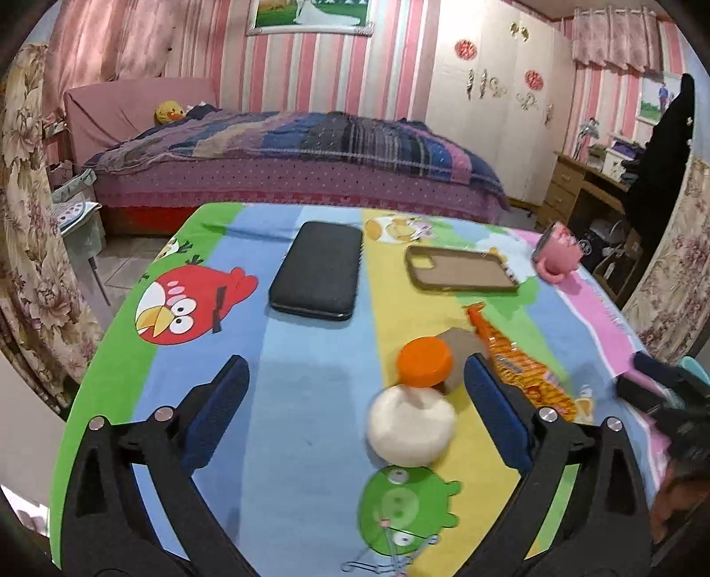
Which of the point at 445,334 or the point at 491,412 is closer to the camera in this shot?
the point at 491,412

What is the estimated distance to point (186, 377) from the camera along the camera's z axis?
17.3 cm

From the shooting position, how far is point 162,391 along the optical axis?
15.8 cm

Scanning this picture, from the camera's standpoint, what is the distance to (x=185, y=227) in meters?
0.345

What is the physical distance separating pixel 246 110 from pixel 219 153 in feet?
6.985

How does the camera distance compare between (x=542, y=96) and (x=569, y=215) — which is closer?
(x=569, y=215)

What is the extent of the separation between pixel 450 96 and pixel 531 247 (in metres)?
2.183

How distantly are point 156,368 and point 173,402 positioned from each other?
0.038 m

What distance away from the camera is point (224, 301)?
0.244 m

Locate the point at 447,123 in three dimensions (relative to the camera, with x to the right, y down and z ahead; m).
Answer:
(0.809, -1.399, 2.026)

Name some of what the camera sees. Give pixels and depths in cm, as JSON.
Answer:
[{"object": "black phone", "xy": [320, 271], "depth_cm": 27.5}, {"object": "orange lid", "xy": [425, 361], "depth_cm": 18.0}, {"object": "crumpled white paper ball", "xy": [412, 427], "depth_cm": 15.4}, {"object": "brown scrap", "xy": [462, 351], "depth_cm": 19.3}, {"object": "pink mug", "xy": [560, 255], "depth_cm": 33.1}, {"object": "brown phone case", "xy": [462, 270], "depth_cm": 32.8}]

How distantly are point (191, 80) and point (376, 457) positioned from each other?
311.4 centimetres

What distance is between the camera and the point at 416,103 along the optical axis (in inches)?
92.20

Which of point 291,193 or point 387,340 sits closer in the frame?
point 387,340

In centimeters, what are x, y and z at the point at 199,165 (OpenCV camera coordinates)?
(-64.5, -48.6, 93.5)

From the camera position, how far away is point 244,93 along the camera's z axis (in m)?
2.298

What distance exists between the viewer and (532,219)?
223.1cm

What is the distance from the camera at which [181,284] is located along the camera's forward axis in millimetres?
252
